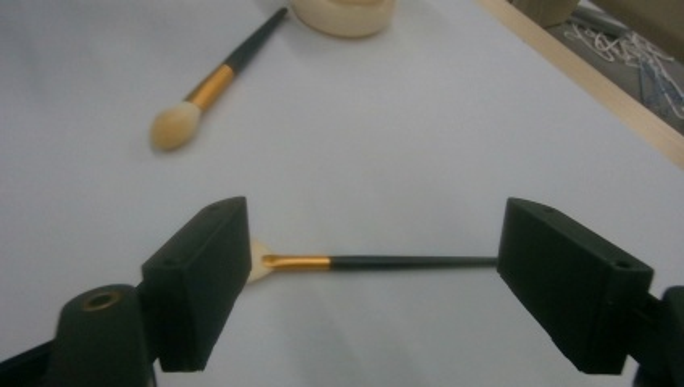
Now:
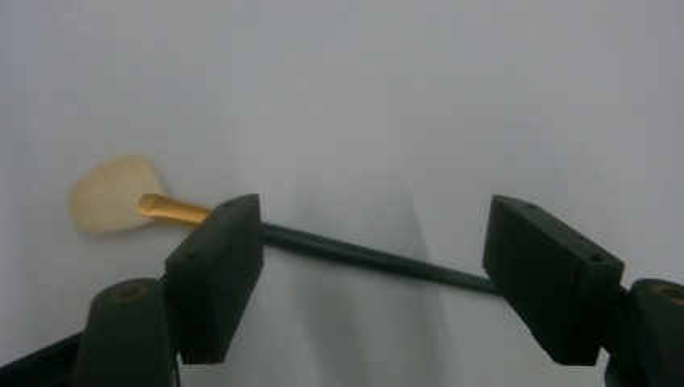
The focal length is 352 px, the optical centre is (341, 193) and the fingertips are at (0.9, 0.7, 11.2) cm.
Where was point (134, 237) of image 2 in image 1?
[262, 285]
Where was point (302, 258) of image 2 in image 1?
[349, 273]
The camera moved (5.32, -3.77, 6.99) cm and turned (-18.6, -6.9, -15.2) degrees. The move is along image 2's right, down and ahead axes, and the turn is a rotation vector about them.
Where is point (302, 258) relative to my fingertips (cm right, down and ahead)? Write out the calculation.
In image 1: (349, 273)
Lens distortion: small
Without the rotation = (349, 273) rotated by (18.6, 6.9, 15.2) degrees = (385, 164)
Parallax in y = 164 - 258 = -94 px
Pixels from centre = 164 - 193 = -29 px
Depth = (focal length · move down - pixels from centre · move ahead) / parallax = (352 · (-3.77) - (-29) · 6.99) / (-94) = (-1327.04 - (-202.71)) / (-94) = -1124.33 / (-94) = 12.0 cm
Right of the camera = (x - centre x) · depth / focal length = (302 - 341) · 12.0 / 352 = -1.3 cm
Down from the camera = (y - centre y) · depth / focal length = (258 - 193) · 12.0 / 352 = 2.2 cm
From the fingertips = (right, down, depth) - fingertips = (-1.3, 2.2, 12.0) - (0.9, 0.7, 11.2) = (-2.2, 1.5, 0.8) cm
Between the fingers? maybe
